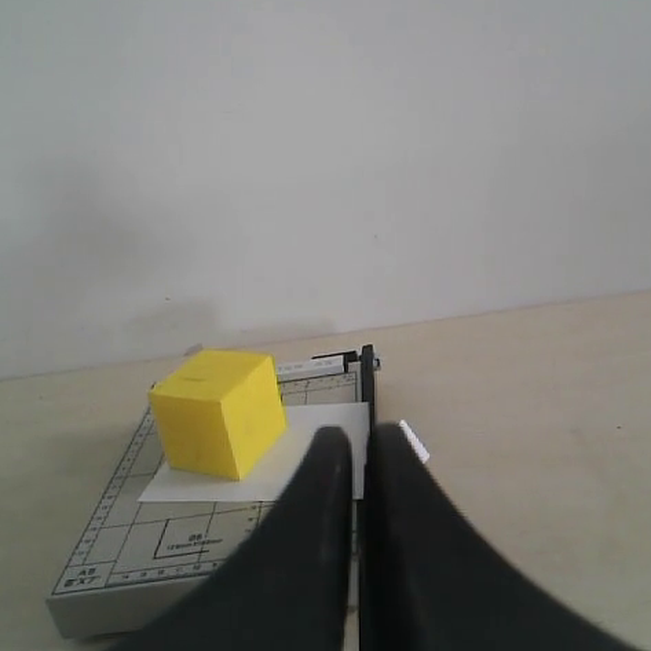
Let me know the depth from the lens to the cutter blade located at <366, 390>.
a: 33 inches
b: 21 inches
b: 21 inches
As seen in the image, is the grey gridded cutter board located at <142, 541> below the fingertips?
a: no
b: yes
b: yes
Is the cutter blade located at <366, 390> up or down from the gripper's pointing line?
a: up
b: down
b: down
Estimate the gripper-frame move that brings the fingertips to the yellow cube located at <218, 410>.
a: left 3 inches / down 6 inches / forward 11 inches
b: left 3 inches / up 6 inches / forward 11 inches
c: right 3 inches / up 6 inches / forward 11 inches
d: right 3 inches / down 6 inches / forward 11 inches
a: left 3 inches / down 6 inches / forward 11 inches
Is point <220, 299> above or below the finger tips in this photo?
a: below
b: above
b: above
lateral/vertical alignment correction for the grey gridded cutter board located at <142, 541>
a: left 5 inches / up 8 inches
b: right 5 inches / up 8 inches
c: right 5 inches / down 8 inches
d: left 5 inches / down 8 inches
d: left 5 inches / down 8 inches
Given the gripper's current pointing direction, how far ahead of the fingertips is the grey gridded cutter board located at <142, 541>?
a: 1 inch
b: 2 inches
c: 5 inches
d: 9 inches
d: 9 inches
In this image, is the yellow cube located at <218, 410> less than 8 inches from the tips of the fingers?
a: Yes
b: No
b: No
